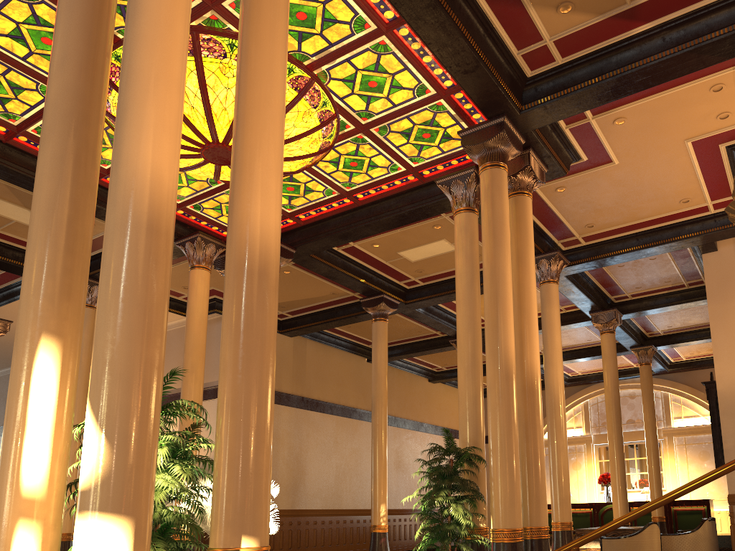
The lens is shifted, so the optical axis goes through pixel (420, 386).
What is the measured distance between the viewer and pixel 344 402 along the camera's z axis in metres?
18.5

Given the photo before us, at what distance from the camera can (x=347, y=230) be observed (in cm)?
1068

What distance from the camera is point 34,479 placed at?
3471mm

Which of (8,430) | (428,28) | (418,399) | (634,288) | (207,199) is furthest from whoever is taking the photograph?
(418,399)

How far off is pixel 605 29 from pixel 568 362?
1430 cm

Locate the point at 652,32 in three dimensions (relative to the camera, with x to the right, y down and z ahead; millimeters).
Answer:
(2499, -3840, 6767)

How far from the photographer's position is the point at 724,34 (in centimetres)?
649

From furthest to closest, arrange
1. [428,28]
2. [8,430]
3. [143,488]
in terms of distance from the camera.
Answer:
[428,28] → [8,430] → [143,488]

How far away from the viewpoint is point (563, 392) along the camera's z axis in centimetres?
1141

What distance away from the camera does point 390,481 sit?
20081 mm

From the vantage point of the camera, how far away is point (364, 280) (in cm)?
1312

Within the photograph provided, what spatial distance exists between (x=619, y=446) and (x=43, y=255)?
13129mm

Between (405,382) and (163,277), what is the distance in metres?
18.2

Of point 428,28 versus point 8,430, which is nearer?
point 8,430

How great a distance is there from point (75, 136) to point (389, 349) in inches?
604

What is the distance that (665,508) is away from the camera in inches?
755

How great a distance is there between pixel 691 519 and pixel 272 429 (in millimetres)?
17936

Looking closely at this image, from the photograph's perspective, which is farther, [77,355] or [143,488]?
[77,355]

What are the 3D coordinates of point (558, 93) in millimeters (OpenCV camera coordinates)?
(1630, -3479, 7407)

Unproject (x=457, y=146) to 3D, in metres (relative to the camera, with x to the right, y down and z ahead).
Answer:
(0.53, -3.39, 8.80)

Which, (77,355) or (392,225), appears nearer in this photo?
(77,355)

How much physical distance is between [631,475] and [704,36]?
18.3 metres

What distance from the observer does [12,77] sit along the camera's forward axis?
7.24 meters
